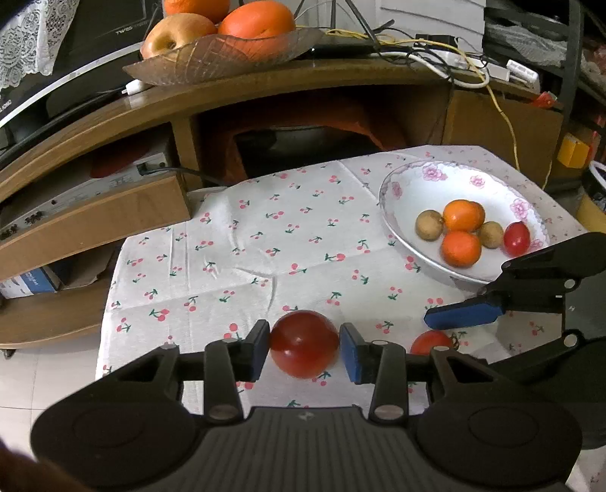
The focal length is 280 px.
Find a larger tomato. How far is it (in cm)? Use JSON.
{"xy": [304, 343], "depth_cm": 13.9}
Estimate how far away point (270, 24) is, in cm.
20.1
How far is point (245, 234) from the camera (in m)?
0.27
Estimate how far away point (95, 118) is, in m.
0.24
